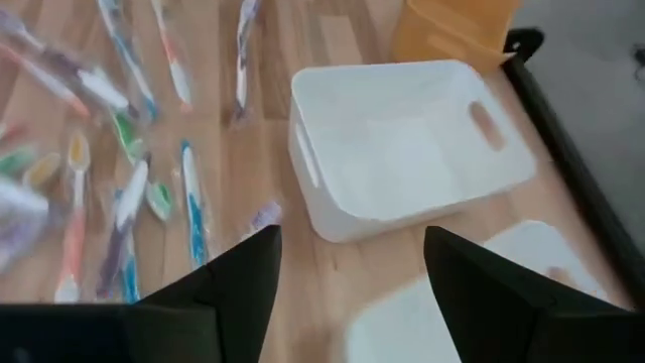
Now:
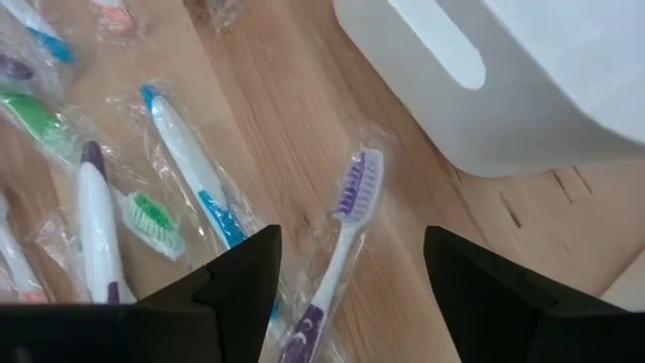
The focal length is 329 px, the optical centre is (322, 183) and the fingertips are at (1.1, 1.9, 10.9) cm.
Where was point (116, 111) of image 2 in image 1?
[166, 145]
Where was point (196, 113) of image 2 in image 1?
[203, 161]
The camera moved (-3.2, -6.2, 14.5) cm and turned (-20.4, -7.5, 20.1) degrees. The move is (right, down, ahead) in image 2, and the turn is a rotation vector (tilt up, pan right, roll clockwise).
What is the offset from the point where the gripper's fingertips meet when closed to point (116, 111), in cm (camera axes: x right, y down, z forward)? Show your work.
In image 1: (166, 145)
Lens distortion: small
With the camera's turn undone = (166, 145) rotated by (20.4, 7.5, -20.1) degrees = (182, 77)
Disparity in x = 182 − 116 = 66 px
Pixels from centre = 182 − 322 = -140 px
Depth = (focal length × move right − pixels from centre × move ahead) ÷ disparity = (329 × (-3.2) − (-140) × 14.5) ÷ 66 = (-1052.8 − (-2030)) ÷ 66 = 977.2 ÷ 66 = 14.8 cm
Right of the camera = (x − centre x) × depth ÷ focal length = (116 − 322) × 14.8 ÷ 329 = -9.3 cm
Down from the camera = (y − centre y) × depth ÷ focal length = (111 − 183) × 14.8 ÷ 329 = -3.2 cm
From the fingertips = (right, down, depth) − fingertips = (-9.3, -3.2, 14.8) − (1.1, 1.9, 10.9) = (-10.4, -5.1, 3.9) cm
Between the fingers? no
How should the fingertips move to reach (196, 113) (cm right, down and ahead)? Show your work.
In image 1: (203, 161)
Lens distortion: small
With the camera's turn undone = (203, 161) rotated by (20.4, 7.5, -20.1) degrees = (222, 79)
Disparity in y = 79 − 113 = -34 px
Pixels from centre = 79 − 183 = -104 px
Depth = (focal length × move down − pixels from centre × move ahead) ÷ disparity = (329 × (-6.2) − (-104) × 14.5) ÷ (-34) = (-2039.8 − (-1508)) ÷ (-34) = -531.8 ÷ (-34) = 15.6 cm
Right of the camera = (x − centre x) × depth ÷ focal length = (196 − 322) × 15.6 ÷ 329 = -6.0 cm
Down from the camera = (y − centre y) × depth ÷ focal length = (113 − 183) × 15.6 ÷ 329 = -3.3 cm
From the fingertips = (right, down, depth) − fingertips = (-6.0, -3.3, 15.6) − (1.1, 1.9, 10.9) = (-7.1, -5.2, 4.7) cm
Between the fingers? no
